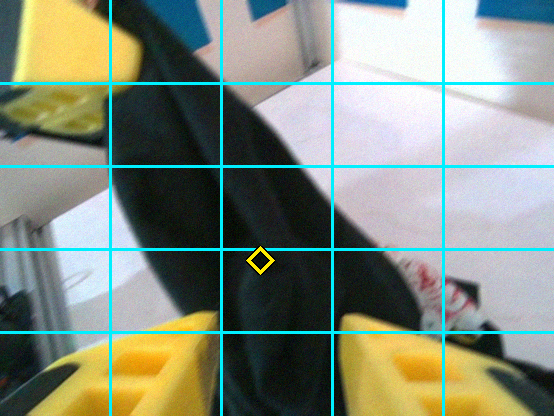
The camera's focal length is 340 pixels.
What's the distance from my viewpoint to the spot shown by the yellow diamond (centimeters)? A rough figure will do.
12
